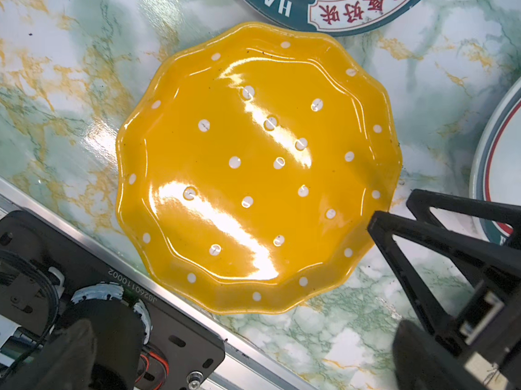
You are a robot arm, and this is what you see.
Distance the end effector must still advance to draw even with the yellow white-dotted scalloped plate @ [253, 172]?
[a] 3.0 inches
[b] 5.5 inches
b
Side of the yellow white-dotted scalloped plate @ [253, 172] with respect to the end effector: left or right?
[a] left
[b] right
b
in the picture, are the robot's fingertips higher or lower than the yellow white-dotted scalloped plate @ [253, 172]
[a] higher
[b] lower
b
